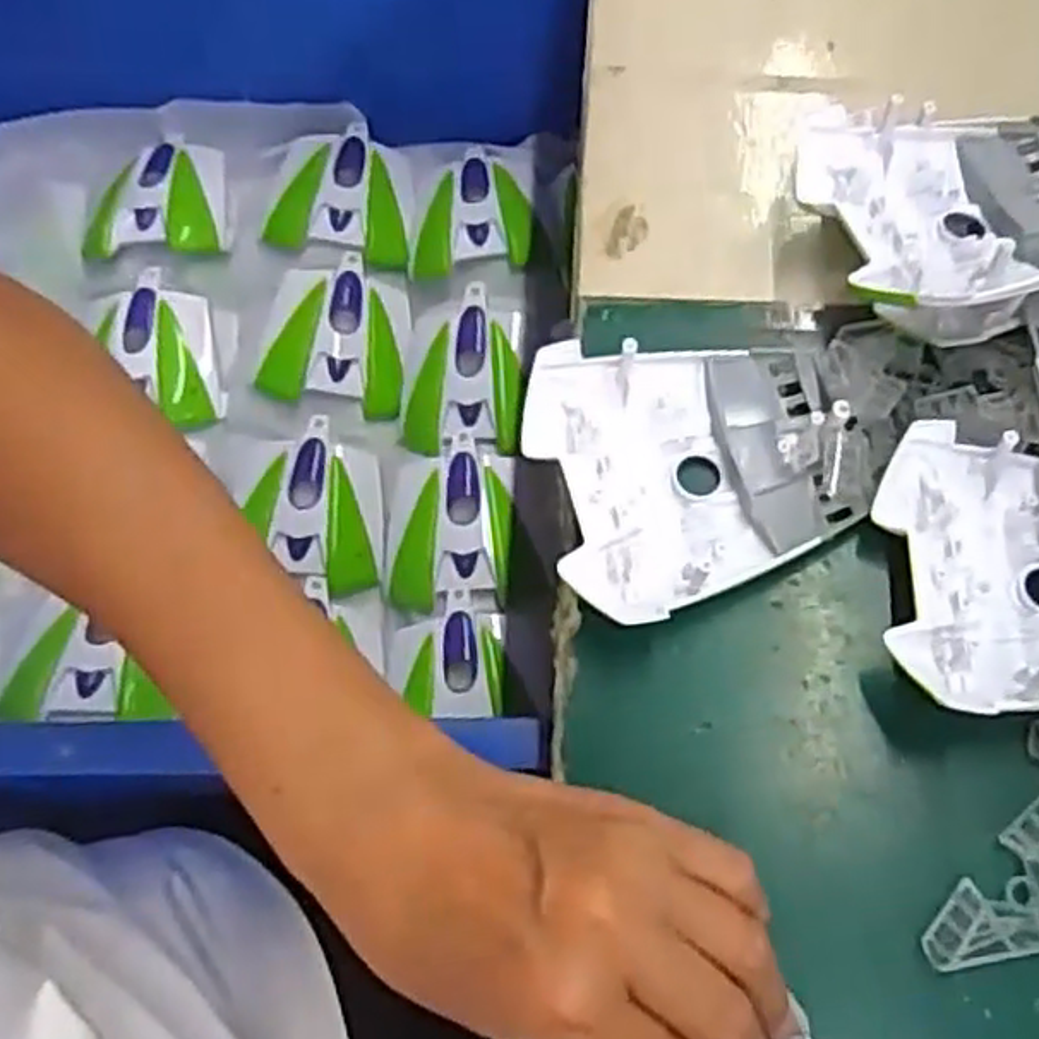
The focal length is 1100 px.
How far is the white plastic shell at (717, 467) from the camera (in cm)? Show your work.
Endpoints: (521, 447), (868, 447)
Actual size ≈ 12.1 cm
Apparent size = 868 - 521 = 347 px
Depth = focal length * actual size / apparent size = 1100 * 12.1 / 347 = 38.4 cm
